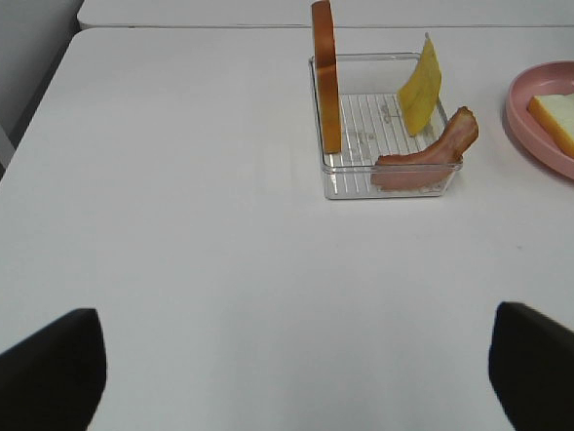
In the gripper's forward direction, the gap from the tips to the bacon strip seen at (x=460, y=134) measures 34 centimetres.
The lateral offset of the bacon strip seen at (x=460, y=134) from the gripper fingertips is 16 centimetres right.
